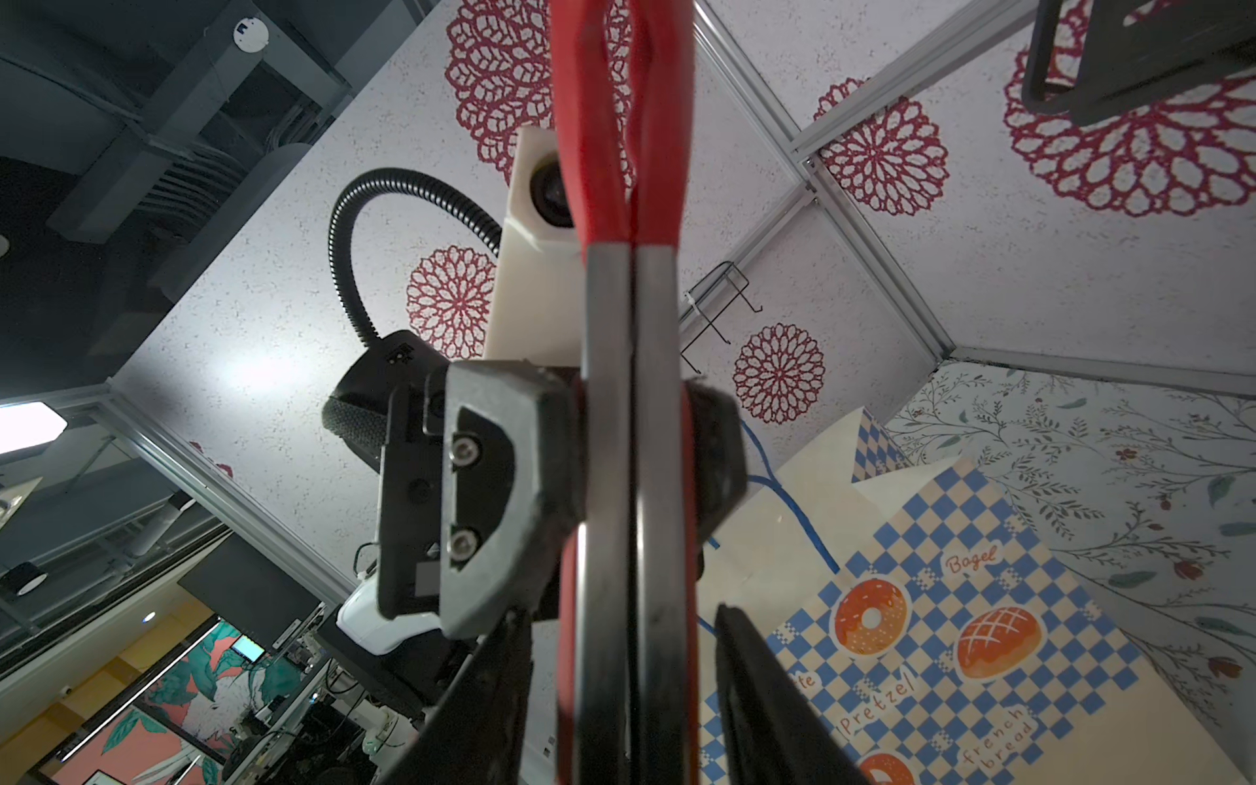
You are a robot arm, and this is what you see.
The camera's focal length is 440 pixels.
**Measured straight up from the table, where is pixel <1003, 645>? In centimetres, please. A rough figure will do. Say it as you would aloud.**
eighteen centimetres

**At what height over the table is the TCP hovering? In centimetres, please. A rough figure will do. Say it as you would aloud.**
forty-three centimetres

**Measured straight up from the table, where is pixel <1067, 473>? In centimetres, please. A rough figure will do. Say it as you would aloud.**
zero centimetres

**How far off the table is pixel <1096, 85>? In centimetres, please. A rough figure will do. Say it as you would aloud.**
thirty-five centimetres

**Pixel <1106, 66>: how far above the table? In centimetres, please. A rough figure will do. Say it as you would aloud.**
thirty-six centimetres

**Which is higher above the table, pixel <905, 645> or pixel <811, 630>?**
pixel <811, 630>

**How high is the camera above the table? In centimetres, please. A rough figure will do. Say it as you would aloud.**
forty-nine centimetres

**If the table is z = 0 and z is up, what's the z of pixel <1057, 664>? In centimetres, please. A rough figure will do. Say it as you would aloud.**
fourteen centimetres

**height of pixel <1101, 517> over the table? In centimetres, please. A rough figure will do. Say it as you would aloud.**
zero centimetres

